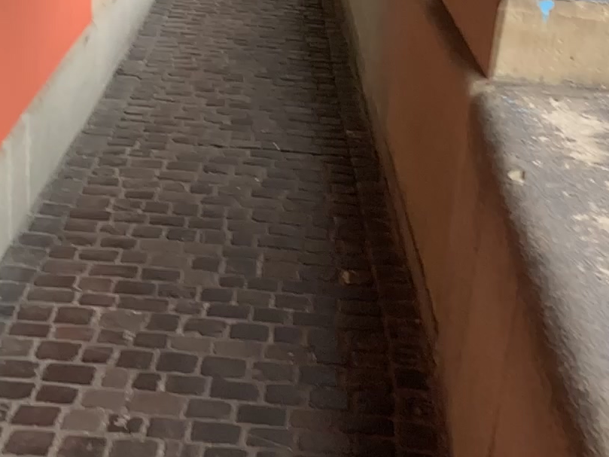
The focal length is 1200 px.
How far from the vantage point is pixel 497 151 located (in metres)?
2.31

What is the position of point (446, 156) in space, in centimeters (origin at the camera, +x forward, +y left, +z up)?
(267, -32, 16)

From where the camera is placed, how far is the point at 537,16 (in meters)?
2.70

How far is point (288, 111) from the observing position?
15.1 ft

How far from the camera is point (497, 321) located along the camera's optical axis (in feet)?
6.60

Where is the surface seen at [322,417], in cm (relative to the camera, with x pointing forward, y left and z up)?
(261, -4, -41)

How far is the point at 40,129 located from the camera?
143 inches

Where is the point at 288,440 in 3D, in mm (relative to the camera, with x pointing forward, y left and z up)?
(2511, 33, -443)

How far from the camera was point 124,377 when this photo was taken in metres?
2.68

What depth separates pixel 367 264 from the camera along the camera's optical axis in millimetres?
3370

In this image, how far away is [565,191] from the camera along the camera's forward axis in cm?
209

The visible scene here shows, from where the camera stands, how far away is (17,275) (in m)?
3.11
